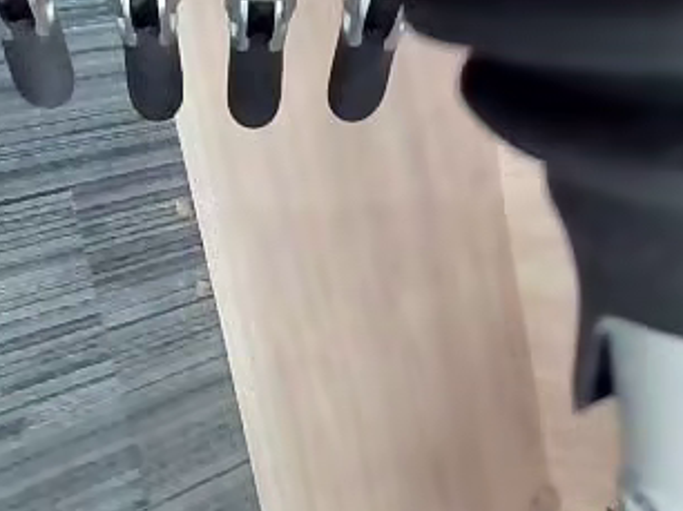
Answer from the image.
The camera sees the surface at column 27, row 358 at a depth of 56 cm.
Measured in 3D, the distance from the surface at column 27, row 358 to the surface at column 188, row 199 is 21 cm.
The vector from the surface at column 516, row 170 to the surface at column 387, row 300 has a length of 22 cm.
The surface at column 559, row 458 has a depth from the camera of 83 cm.
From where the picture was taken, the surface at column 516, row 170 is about 78 cm away.
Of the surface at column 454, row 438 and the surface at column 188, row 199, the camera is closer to the surface at column 188, row 199.
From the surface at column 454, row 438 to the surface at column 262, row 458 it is 22 cm.
